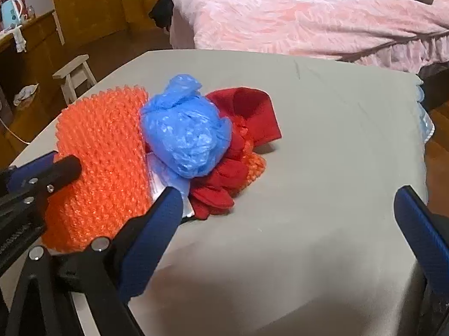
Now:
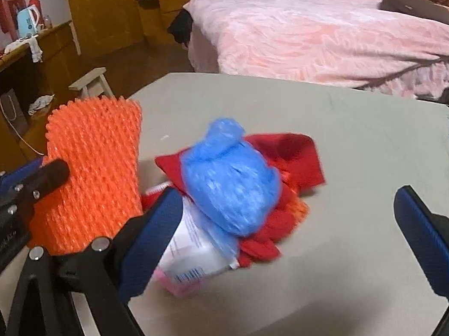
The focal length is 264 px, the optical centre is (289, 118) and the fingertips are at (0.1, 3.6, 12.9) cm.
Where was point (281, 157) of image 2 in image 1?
[239, 114]
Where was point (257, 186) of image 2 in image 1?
[206, 129]
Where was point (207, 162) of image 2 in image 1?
[163, 110]
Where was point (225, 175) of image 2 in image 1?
[178, 120]
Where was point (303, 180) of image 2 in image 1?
[260, 135]
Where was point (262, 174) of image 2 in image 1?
[213, 121]
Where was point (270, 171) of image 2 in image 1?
[222, 119]
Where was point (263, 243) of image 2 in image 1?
[217, 192]
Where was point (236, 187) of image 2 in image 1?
[186, 131]
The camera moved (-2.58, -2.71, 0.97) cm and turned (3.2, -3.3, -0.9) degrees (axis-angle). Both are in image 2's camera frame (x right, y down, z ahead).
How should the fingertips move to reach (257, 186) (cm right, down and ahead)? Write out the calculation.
In image 1: (206, 129)
Lens distortion: small
Without the rotation = (206, 129) rotated by (-3.2, 3.3, 0.9) degrees = (222, 142)
Parallax in y = 142 − 186 = -44 px
Pixels from centre = 142 − 118 = 24 px
Depth = (focal length × move down − pixels from centre × move ahead) / parallax = (264 × (-2.71) − 24 × 0.97) / (-44) = (-715.44 − 23.28) / (-44) = -738.72 / (-44) = 16.8 cm
Right of the camera = (x − centre x) × depth / focal length = (257 − 289) × 16.8 / 264 = -2.0 cm
Down from the camera = (y − centre y) × depth / focal length = (186 − 118) × 16.8 / 264 = 4.3 cm
From the fingertips = (right, down, depth) − fingertips = (-2.0, 4.3, 16.8) − (0.1, 3.6, 12.9) = (-2.1, 0.7, 3.9) cm
Is that point where the fingertips would close? no
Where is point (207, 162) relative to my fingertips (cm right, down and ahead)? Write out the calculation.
In image 1: (163, 110)
Lens distortion: too large to triangulate
Depth ≈ 17.1 cm
Right of the camera ≈ -5.5 cm
Down from the camera ≈ 3.0 cm
From the fingertips = (right, down, depth) − fingertips = (-5.5, 3.0, 17.1) − (0.1, 3.6, 12.9) = (-5.6, -0.6, 4.2) cm
Is that point where the fingertips would close? no
